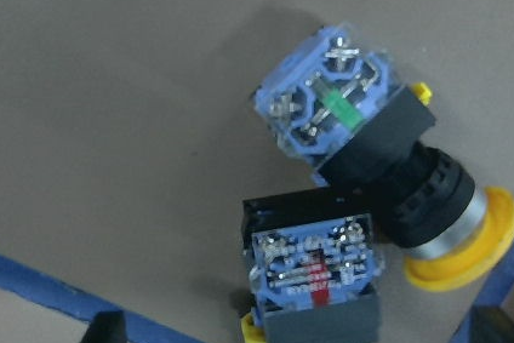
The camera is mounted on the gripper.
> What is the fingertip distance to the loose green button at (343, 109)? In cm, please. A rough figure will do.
6
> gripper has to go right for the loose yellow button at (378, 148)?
yes
